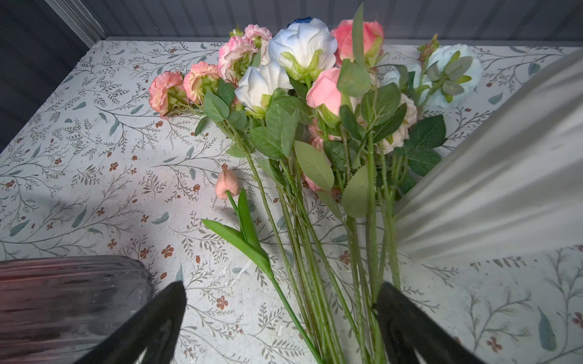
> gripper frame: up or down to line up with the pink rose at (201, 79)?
up
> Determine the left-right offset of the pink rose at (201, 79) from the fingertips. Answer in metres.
left 0.129 metres
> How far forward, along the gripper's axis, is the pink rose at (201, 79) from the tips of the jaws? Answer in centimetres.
about 31.6 centimetres
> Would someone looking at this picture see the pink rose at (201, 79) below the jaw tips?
no
